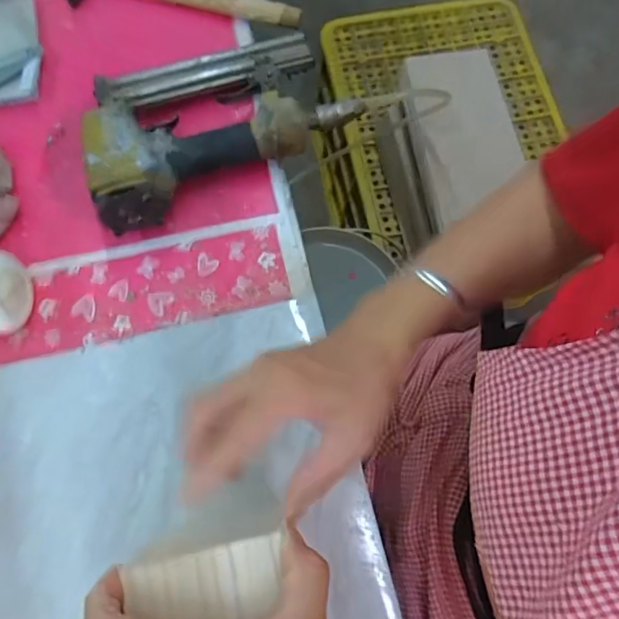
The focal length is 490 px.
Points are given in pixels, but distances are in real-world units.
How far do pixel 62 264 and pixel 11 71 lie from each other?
8.74 inches

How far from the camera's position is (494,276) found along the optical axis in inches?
13.04

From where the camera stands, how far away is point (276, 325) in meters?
0.408

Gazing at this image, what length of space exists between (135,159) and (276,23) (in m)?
0.226

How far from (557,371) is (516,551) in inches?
3.25

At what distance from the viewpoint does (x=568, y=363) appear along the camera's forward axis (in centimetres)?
22.3

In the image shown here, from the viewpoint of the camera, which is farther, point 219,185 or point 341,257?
point 341,257

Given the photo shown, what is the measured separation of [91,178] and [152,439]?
0.214 meters

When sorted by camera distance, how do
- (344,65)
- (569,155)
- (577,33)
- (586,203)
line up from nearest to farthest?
(586,203), (569,155), (344,65), (577,33)

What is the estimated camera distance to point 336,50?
927 mm

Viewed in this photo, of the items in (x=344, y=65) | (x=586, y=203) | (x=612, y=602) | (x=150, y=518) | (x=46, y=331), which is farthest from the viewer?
(x=344, y=65)

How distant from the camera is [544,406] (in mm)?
224

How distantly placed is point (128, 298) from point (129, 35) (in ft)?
0.936

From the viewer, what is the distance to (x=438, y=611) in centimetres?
37.8

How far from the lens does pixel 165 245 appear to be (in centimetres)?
43.3

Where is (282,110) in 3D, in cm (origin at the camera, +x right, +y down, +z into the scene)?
(-2.5, -17.6, 41.7)

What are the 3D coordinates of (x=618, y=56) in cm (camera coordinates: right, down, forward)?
(89.0, -73.4, 142.0)

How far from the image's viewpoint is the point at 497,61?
95.7 cm

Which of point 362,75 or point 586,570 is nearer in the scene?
point 586,570

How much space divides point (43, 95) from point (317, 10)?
1.309 m

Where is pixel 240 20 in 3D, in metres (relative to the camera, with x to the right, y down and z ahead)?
(-0.073, -0.302, 0.489)

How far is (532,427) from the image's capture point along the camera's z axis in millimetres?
229

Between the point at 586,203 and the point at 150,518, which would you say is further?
the point at 150,518
